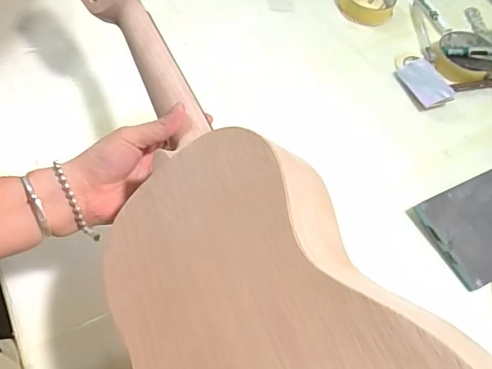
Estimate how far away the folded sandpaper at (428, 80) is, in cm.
59.7
